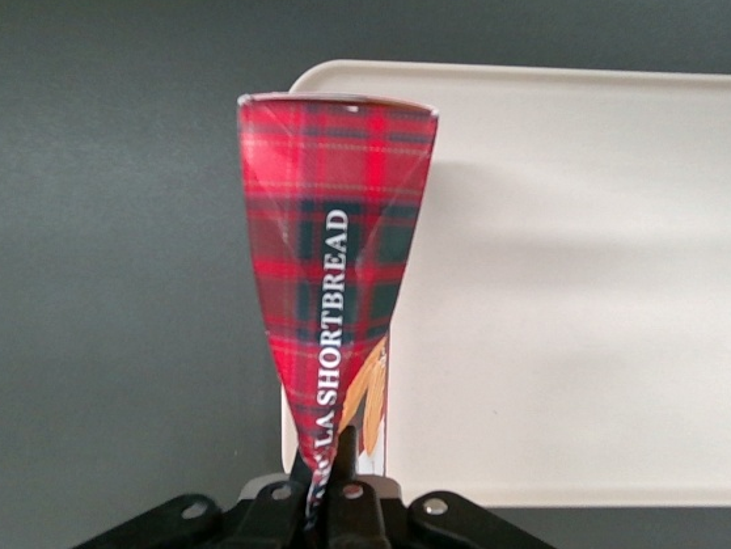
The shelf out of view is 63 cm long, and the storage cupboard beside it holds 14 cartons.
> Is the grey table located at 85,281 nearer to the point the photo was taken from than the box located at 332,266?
no
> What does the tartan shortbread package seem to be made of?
It seems to be made of thin printed cardboard with a glossy finish.
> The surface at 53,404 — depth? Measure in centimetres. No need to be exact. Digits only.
31
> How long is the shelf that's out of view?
63 cm
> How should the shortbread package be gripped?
Gently, to avoid crushing it.
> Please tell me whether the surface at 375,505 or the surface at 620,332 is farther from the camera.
surface at 620,332
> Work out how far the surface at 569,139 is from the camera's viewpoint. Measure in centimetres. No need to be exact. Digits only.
30
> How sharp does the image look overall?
Slightly soft and grainy.
